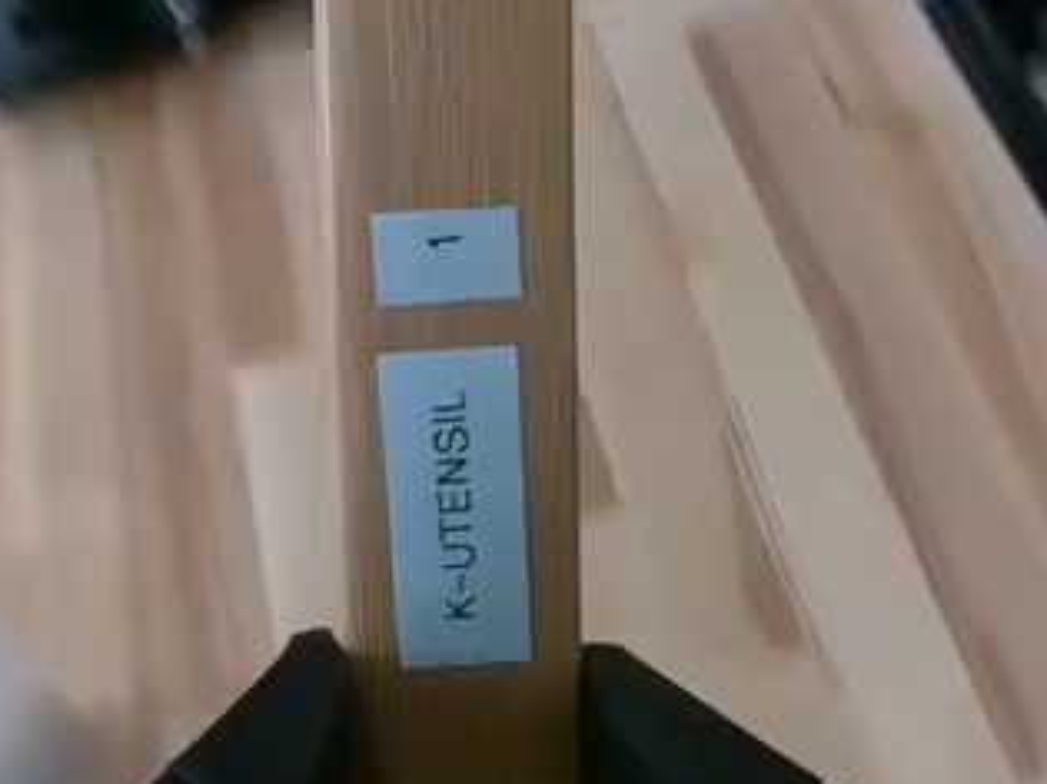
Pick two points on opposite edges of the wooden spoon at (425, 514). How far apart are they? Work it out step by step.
True span: about 2.1 cm
Edges: (343, 516), (576, 512)
Span in pixels = sqrt((576 - 343)^2 + (516 - 512)^2) = 233 px
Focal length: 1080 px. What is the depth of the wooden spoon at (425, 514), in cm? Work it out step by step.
Distance from the camera = focal length * true span / span in pixels = 1080 * 2.1 / 233 = 9.7 cm
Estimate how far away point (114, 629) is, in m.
0.406
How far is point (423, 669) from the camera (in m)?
0.099
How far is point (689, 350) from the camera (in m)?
0.409
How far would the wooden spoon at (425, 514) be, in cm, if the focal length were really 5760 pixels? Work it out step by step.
Distance from the camera = focal length * true span / span in pixels = 5760 * 2.1 / 233 = 51.9 cm
